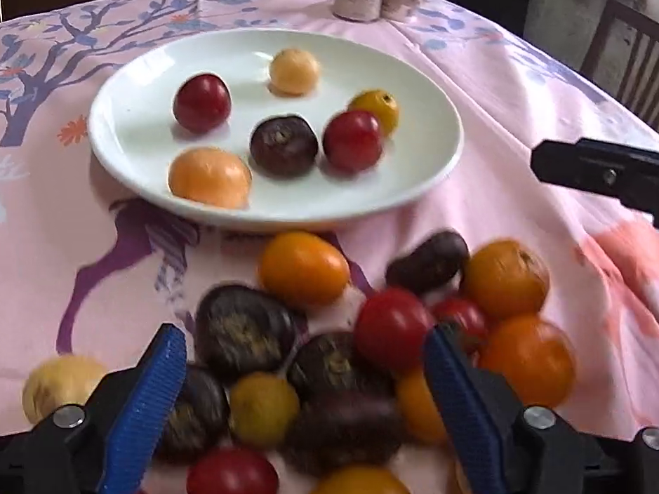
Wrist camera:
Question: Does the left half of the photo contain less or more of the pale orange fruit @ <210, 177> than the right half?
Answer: more

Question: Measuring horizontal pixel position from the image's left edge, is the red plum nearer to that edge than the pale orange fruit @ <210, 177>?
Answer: no

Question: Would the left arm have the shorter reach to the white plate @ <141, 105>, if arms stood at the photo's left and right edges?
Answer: yes

